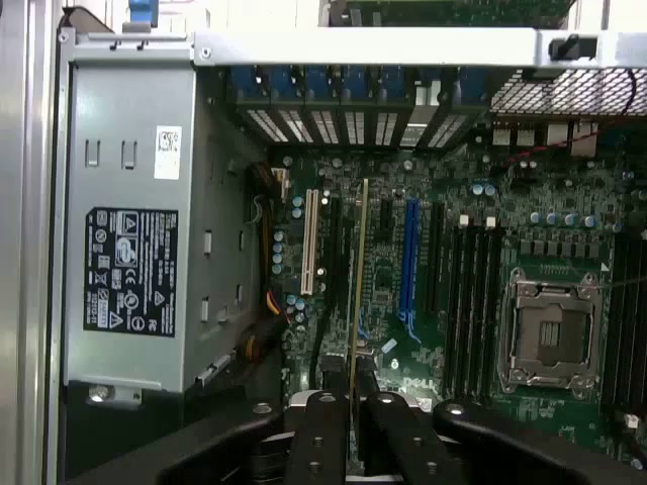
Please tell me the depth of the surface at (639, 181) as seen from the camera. The distance between the lens and the surface at (639, 181) is 35.2 centimetres.
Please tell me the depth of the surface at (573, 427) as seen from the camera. The distance between the lens and the surface at (573, 427) is 35.5 centimetres.
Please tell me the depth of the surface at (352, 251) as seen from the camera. The distance between the lens and the surface at (352, 251) is 37.1 centimetres.
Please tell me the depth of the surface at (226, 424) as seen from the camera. The distance between the lens and the surface at (226, 424) is 9.2 centimetres.
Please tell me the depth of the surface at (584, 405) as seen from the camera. The distance between the lens and the surface at (584, 405) is 35.4 centimetres.
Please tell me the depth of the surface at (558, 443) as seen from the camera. The distance between the lens and the surface at (558, 443) is 8.6 centimetres.
